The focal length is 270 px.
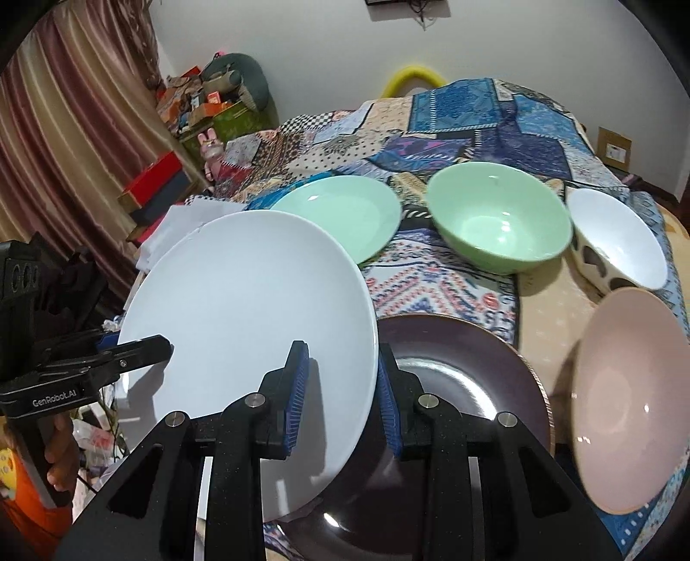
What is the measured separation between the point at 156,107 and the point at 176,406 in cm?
207.7

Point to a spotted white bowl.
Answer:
(617,241)

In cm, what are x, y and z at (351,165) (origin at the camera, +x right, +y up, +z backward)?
(2.2, 18.8, -38.4)

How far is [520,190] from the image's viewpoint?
0.224m

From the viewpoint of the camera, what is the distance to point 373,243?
27.7 cm

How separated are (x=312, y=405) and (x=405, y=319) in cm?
10.1

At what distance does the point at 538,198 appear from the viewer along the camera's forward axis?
0.206 metres

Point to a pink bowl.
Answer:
(625,397)

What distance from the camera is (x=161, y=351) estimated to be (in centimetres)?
14.9

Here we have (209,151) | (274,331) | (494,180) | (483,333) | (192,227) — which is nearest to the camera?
(274,331)

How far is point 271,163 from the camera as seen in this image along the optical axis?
88.6 centimetres

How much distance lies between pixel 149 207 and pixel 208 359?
97.7 centimetres

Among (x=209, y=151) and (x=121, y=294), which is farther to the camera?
(x=121, y=294)

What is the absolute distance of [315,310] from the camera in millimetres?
137

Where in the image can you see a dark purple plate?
[457,380]

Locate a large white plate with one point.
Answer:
[246, 302]

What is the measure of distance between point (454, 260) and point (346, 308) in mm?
152

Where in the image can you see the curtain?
(65, 129)

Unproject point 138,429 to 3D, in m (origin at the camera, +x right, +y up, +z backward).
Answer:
(-0.132, -0.095, -0.121)

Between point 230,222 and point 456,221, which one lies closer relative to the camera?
point 230,222

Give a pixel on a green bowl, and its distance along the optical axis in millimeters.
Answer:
[500,224], 241 millimeters

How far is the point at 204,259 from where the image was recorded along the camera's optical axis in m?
0.167

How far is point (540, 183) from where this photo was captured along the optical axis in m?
0.203
